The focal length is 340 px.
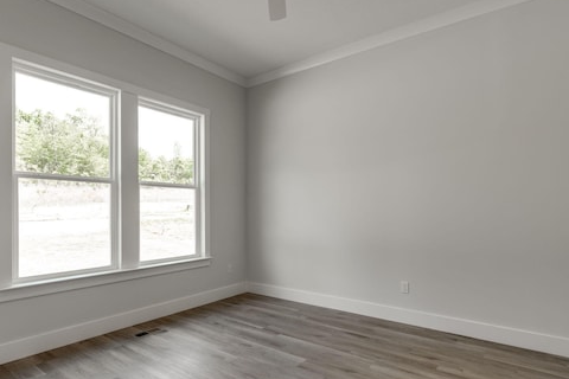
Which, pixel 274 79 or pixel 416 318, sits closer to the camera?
pixel 416 318

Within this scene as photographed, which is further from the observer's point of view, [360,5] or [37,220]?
[360,5]

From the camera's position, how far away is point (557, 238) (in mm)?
2796

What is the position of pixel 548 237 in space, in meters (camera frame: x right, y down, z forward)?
(2.13, 0.40, 2.83)

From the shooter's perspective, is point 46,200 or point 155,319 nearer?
point 46,200

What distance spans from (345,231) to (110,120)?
2.76 m

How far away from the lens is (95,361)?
7.94 ft

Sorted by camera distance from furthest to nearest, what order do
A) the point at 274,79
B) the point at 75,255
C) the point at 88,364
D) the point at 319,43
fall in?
1. the point at 274,79
2. the point at 319,43
3. the point at 75,255
4. the point at 88,364

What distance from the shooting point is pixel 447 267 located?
128 inches

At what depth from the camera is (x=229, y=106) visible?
15.1 feet

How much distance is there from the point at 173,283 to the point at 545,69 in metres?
4.03

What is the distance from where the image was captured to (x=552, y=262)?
2799 millimetres

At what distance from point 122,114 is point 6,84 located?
3.13 feet

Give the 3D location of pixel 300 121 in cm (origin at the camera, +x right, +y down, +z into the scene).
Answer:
(19, -85, 432)

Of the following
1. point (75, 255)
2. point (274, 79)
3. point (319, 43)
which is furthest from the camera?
point (274, 79)

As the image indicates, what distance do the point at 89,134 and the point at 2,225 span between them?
3.59 ft

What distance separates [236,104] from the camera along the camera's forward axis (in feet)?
15.5

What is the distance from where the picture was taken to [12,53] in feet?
8.38

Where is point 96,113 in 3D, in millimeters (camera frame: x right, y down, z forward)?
(-1825, -735, 3190)

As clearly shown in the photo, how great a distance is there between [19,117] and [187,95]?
1778mm

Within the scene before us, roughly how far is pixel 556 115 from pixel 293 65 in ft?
9.01

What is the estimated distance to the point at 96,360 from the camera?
2.44 meters

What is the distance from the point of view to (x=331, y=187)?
13.2ft
